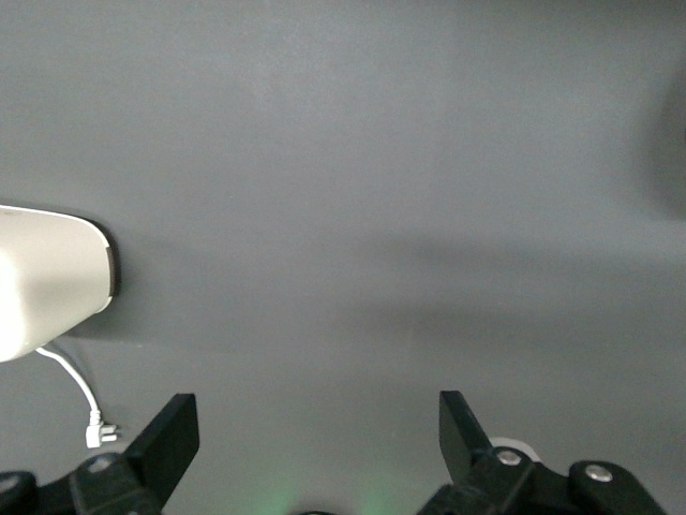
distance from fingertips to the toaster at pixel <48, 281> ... 40 cm
